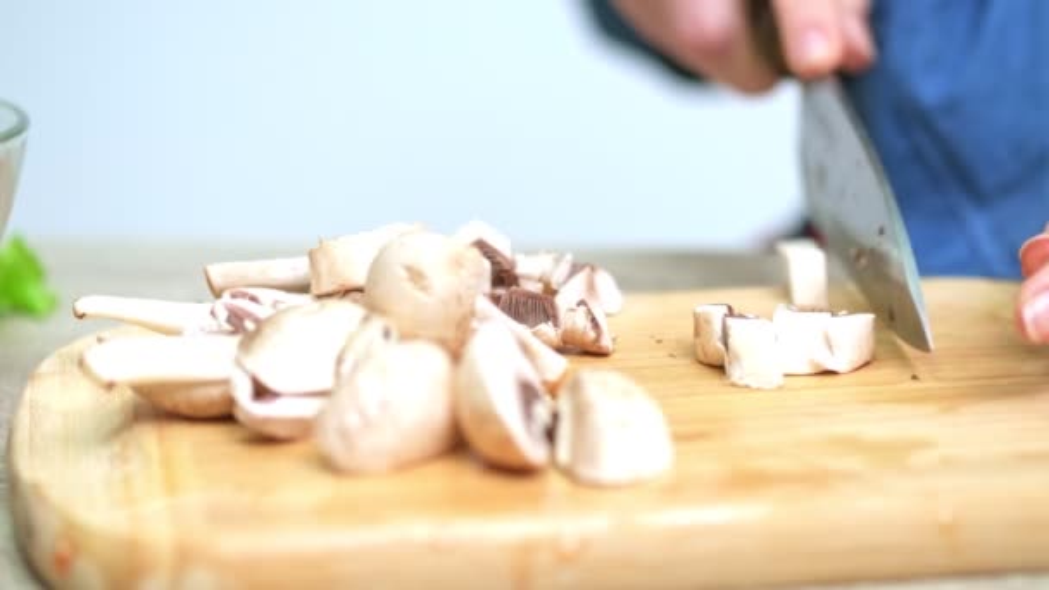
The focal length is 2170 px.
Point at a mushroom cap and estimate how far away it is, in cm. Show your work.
Position in the image: (502, 401)
Opposite edges: (480, 325), (521, 470)
Apparent size = sqrt((521 - 480)^2 + (470 - 325)^2) = 151 px
Real size ≈ 4.3 cm
Distance = focal length * real size / apparent size = 2170 * 4.3 / 151 = 61.8 cm
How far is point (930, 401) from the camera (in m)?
0.70
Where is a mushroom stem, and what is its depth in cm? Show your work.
Position in the image: (149, 313)
Opposite edges: (73, 304), (219, 323)
Apparent size = sqrt((219 - 73)^2 + (323 - 304)^2) = 147 px
Real size ≈ 4.9 cm
Distance = focal length * real size / apparent size = 2170 * 4.9 / 147 = 72.3 cm
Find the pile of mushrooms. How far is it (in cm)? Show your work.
Position in the image: (401, 356)
Opposite edges: (75, 309), (654, 402)
Apparent size = sqrt((654 - 75)^2 + (402 - 309)^2) = 586 px
Real size ≈ 17.7 cm
Distance = focal length * real size / apparent size = 2170 * 17.7 / 586 = 65.5 cm
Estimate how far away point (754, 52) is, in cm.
96.5
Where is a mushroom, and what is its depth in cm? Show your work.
Position in the image: (168, 370)
Opposite edges: (81, 356), (228, 380)
Apparent size = sqrt((228 - 81)^2 + (380 - 356)^2) = 149 px
Real size ≈ 4.5 cm
Distance = focal length * real size / apparent size = 2170 * 4.5 / 149 = 65.5 cm
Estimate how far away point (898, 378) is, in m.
0.73
